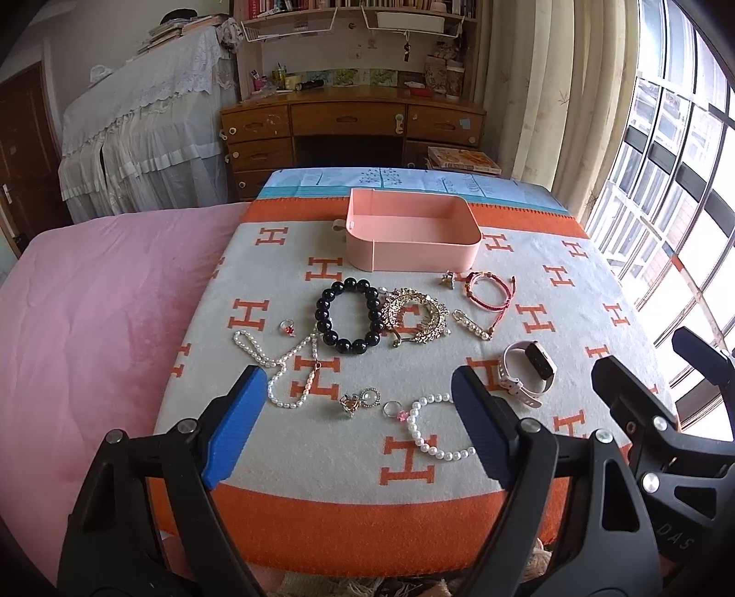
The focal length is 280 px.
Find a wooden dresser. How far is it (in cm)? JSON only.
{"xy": [266, 133], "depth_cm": 110.3}
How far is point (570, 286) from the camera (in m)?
0.342
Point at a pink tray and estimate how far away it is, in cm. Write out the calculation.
Pixel: (396, 231)
Edges: (346, 229), (479, 231)
Span in the image = sqrt((479 - 346)**2 + (231 - 229)**2) = 133 px
Real span ~ 19.4 cm
Depth = focal length * real span / span in the image = 280 * 19.4 / 133 = 40.8 cm
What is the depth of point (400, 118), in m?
1.031
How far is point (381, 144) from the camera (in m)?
1.194
